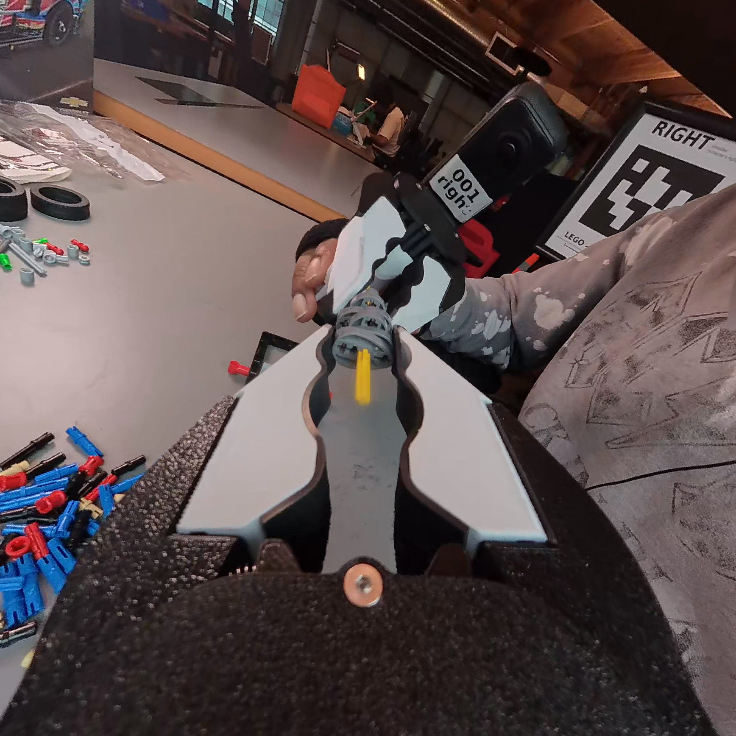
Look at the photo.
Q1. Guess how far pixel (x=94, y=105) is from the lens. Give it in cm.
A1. 54.9

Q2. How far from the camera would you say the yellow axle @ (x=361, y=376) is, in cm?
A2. 11.9

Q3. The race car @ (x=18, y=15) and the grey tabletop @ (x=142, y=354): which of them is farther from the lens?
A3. race car

